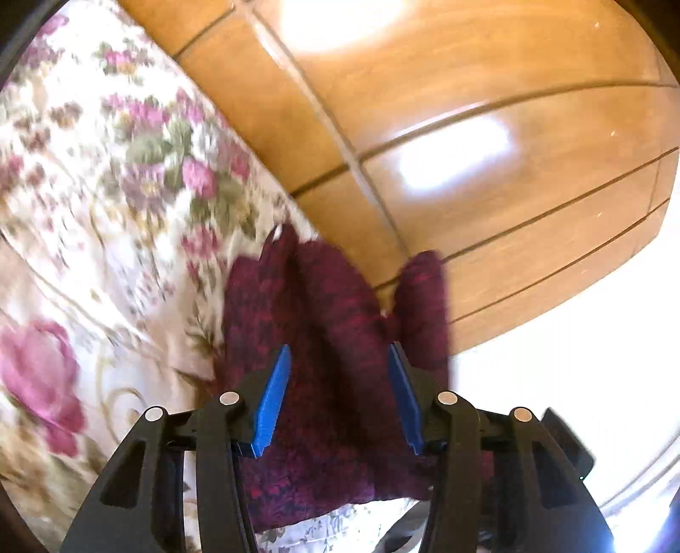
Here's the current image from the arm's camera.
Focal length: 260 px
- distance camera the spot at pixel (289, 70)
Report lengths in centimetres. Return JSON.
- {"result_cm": 34.4}
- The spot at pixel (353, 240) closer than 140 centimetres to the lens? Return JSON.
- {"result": true}
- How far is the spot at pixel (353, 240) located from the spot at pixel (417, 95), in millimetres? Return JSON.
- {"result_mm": 378}
